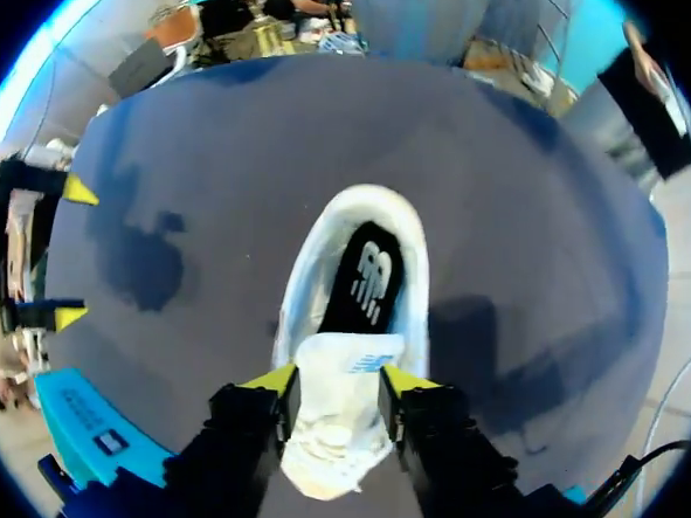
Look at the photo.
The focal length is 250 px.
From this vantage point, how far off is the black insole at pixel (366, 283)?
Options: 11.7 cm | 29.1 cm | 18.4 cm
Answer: 18.4 cm
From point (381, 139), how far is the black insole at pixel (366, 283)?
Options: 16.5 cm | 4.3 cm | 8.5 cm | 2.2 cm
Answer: 16.5 cm
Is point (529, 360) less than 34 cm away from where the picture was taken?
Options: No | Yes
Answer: Yes
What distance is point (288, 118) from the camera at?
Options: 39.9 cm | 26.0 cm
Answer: 26.0 cm
